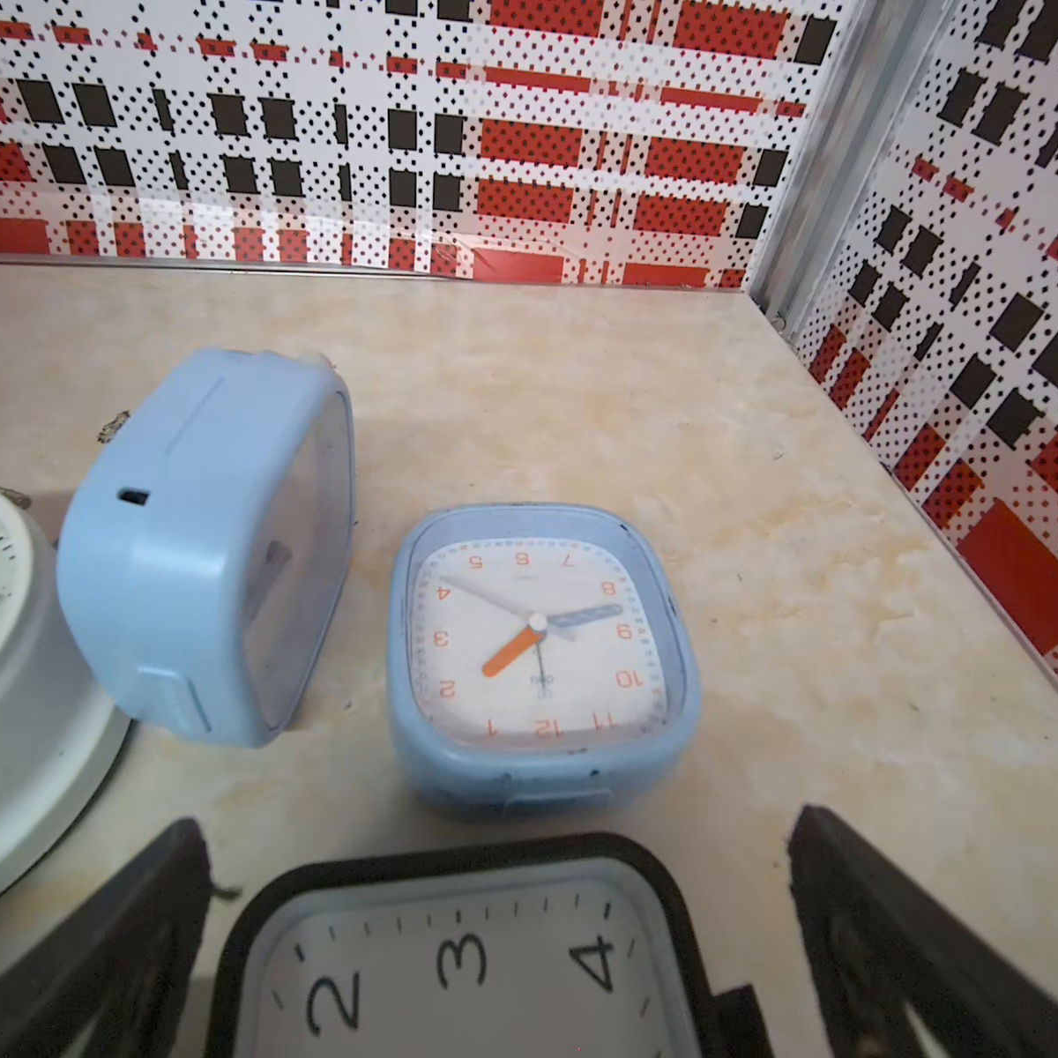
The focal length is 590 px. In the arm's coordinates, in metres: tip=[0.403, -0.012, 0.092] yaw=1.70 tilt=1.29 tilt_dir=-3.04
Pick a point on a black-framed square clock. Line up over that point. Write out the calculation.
Black-framed square clock: pixel (461, 960)
Spot straight below the gripper: (468, 944)
Error right in the image: about -0.001 m
Error up in the image: about -0.003 m
Image right, in the arm's axes = (cos(yaw), sin(yaw)) = (cos(1.70), sin(1.70)) = (-0.129, 0.992)
Image up, in the arm's axes = (-sin(yaw), cos(yaw)) = (-0.992, -0.129)
Move = error right * image right + error up * image up = -0.001 * (-0.129, 0.992) + (-0.003) * (-0.992, -0.129) = (0.003, -0.001) m
Target = tip + move = (0.403, -0.012) + (0.003, -0.001) = (0.406, -0.013) m
Length of the move = sqrt(0.003^2 + (-0.001)^2) = 0.003 m
Lined up already (within 0.02 m)? 0.003 < 0.02, so yes
